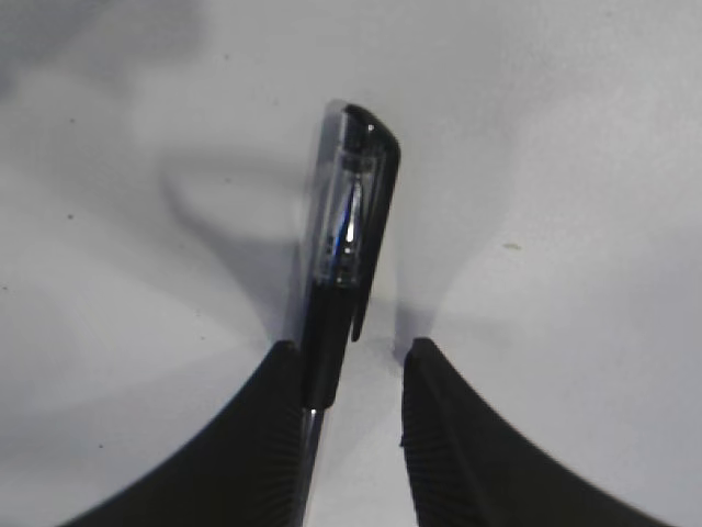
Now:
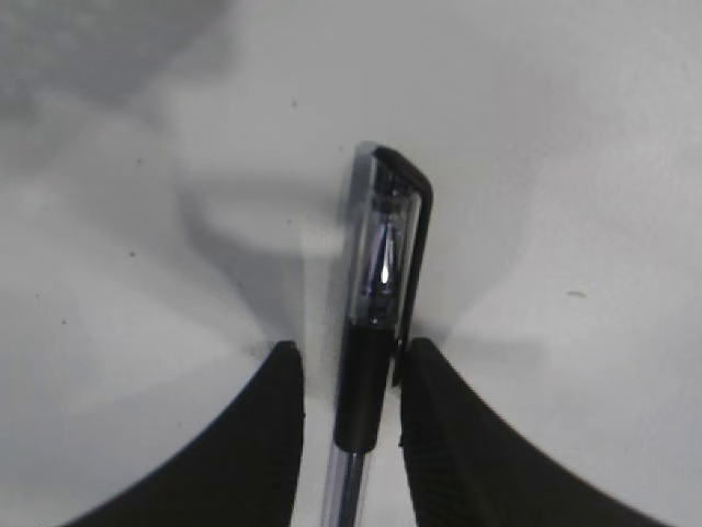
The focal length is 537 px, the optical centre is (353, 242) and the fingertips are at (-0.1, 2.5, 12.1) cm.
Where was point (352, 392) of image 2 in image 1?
[314, 350]
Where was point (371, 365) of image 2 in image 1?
[334, 322]
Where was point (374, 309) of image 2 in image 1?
[339, 267]
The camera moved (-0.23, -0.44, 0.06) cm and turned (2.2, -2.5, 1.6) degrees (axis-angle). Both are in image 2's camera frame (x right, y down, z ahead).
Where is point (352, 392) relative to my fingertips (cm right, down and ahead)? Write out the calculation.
Match in image 1: (314, 350)
Lens distortion: small
With the camera's turn undone = (314, 350) rotated by (-2.2, 2.5, -1.6) degrees = (341, 372)
Shift in y = 372 - 392 = -20 px
Pixels from centre = 372 - 242 = 130 px
Depth = (focal length * move down - pixels from centre * move ahead) / shift = (537 * (-0.44) - 130 * 0.06) / (-20) = (-236.28 - 7.8) / (-20) = -244.08 / (-20) = 12.2 cm
Right of the camera = (x - centre x) * depth / focal length = (352 - 353) * 12.2 / 537 = 0.0 cm
Down from the camera = (y - centre y) * depth / focal length = (392 - 242) * 12.2 / 537 = 3.4 cm
Offset = (right, down, depth) - fingertips = (0.0, 3.4, 12.2) - (-0.1, 2.5, 12.1) = (0.1, 0.9, 0.1) cm
Between the fingers? yes
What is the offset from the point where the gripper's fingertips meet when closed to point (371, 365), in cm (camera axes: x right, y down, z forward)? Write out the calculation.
Match in image 1: (334, 322)
Lens distortion: small
With the camera's turn undone = (334, 322) rotated by (-2.2, 2.5, -1.6) degrees = (360, 343)
Shift in y = 343 - 365 = -22 px
Pixels from centre = 343 - 242 = 101 px
Depth = (focal length * move down - pixels from centre * move ahead) / shift = (537 * (-0.44) - 101 * 0.06) / (-22) = (-236.28 - 6.06) / (-22) = -242.34 / (-22) = 11.0 cm
Right of the camera = (x - centre x) * depth / focal length = (371 - 353) * 11.0 / 537 = 0.4 cm
Down from the camera = (y - centre y) * depth / focal length = (365 - 242) * 11.0 / 537 = 2.5 cm
Offset = (right, down, depth) - fingertips = (0.4, 2.5, 11.0) - (-0.1, 2.5, 12.1) = (0.5, 0.0, -1.1) cm
Between the fingers? yes
